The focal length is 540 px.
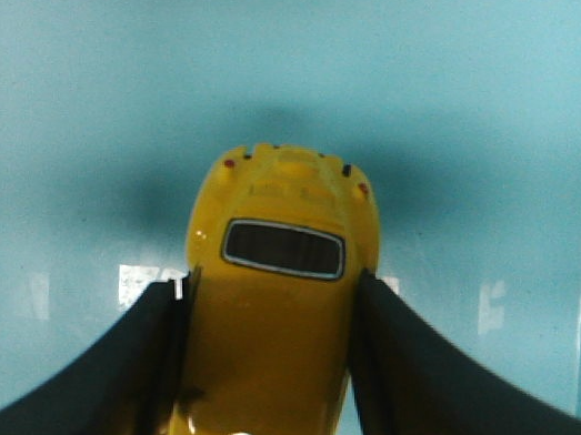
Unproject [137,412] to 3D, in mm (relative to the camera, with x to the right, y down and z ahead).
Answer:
(-24, 31, 87)

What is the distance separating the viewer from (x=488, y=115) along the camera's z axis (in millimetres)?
189

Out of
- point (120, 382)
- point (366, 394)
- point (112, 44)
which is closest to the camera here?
point (120, 382)

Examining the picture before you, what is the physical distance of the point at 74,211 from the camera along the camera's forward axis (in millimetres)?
186

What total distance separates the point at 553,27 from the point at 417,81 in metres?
0.05

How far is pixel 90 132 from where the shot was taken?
0.18m

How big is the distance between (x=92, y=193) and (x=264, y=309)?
0.10m

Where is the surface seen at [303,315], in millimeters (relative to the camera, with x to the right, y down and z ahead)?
(3, 20, 112)

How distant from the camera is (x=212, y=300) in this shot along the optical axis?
112mm

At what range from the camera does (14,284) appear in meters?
0.19

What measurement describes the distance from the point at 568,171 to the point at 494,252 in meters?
0.04

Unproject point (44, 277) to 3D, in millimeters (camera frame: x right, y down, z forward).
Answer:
(-85, 21, 188)

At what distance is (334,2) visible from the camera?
0.597 feet

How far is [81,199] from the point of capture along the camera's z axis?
18.5 centimetres

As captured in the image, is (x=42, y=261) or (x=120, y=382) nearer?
(x=120, y=382)

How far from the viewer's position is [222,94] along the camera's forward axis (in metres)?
0.18

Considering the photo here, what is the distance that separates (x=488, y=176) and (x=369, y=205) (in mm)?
77

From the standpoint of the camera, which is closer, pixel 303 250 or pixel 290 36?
pixel 303 250

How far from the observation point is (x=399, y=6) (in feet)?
0.60

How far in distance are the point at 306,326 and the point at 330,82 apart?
0.10 metres

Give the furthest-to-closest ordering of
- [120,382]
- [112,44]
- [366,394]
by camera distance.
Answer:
[112,44], [366,394], [120,382]

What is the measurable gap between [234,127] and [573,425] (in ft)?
0.46
